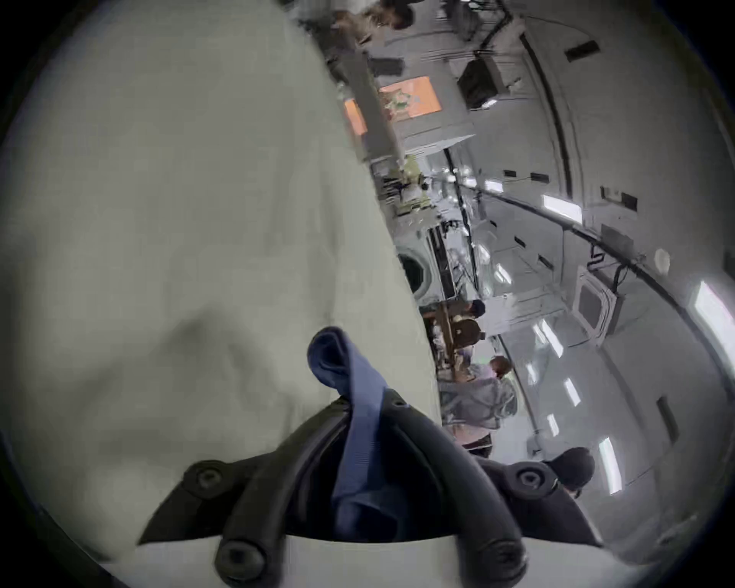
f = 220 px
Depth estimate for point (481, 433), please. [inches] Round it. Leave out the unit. 66
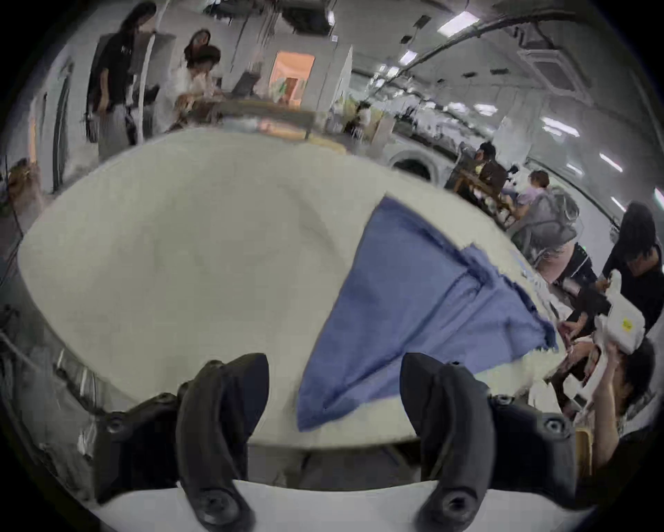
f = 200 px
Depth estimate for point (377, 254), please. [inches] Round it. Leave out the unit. 12
